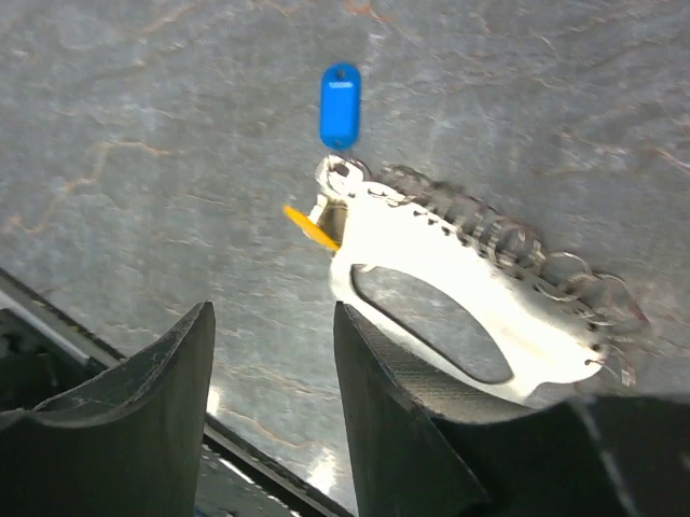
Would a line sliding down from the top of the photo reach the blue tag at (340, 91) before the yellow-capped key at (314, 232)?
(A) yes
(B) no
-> (A) yes
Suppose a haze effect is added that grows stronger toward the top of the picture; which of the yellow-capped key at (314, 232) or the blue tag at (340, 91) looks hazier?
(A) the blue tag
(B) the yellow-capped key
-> (A) the blue tag
